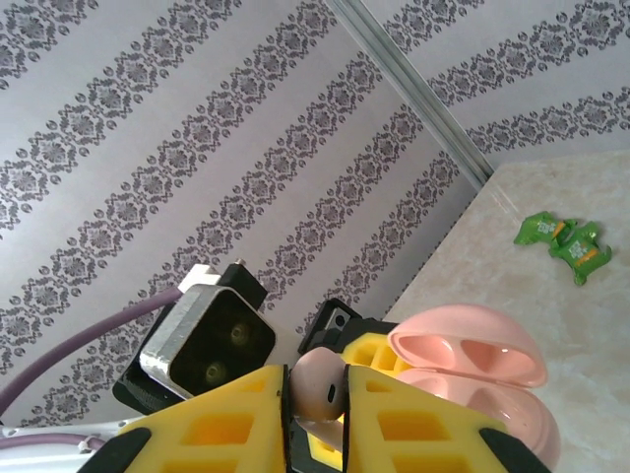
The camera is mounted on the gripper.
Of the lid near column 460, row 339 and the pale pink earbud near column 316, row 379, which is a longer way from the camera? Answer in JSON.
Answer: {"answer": "lid"}
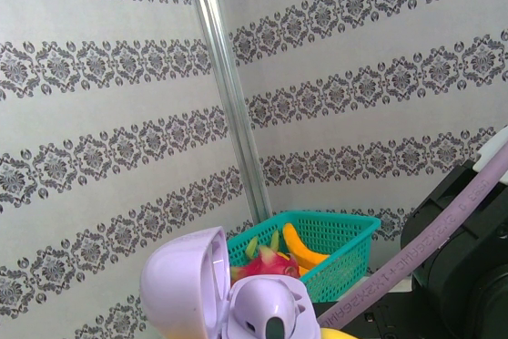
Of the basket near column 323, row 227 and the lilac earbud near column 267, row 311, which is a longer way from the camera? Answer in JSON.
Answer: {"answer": "basket"}
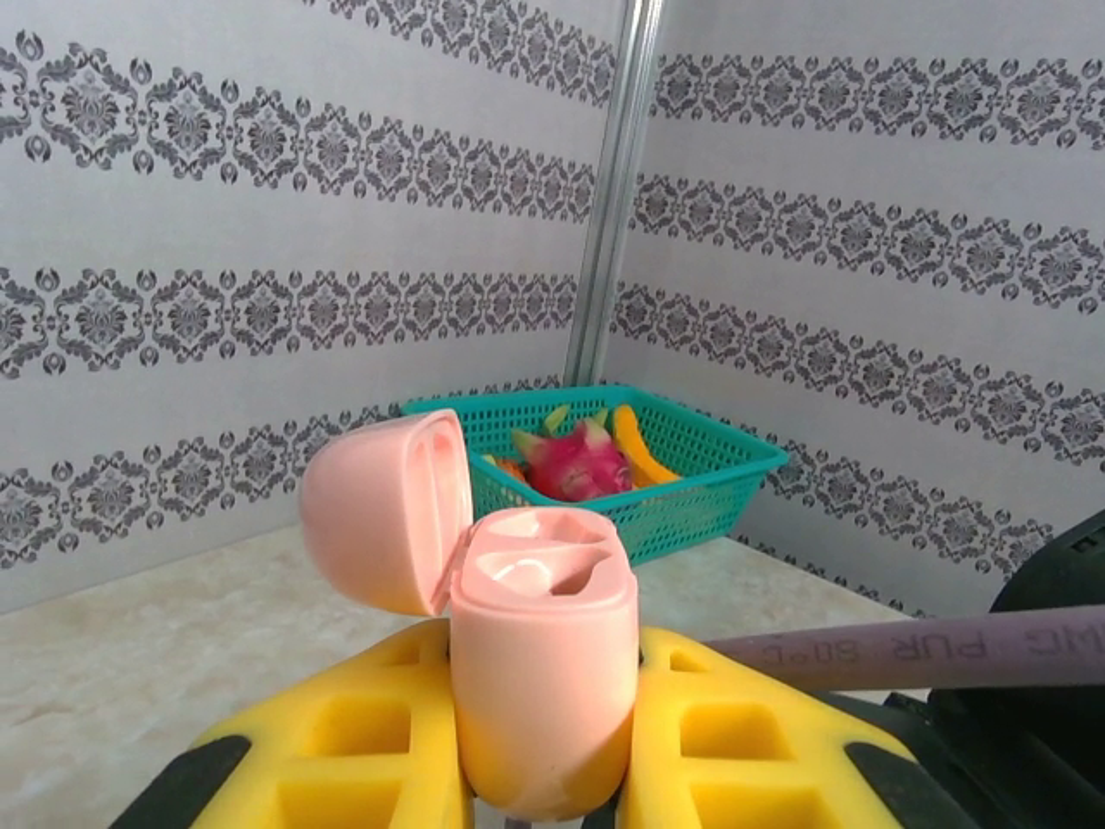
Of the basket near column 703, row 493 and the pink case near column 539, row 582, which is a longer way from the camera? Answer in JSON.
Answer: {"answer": "basket"}
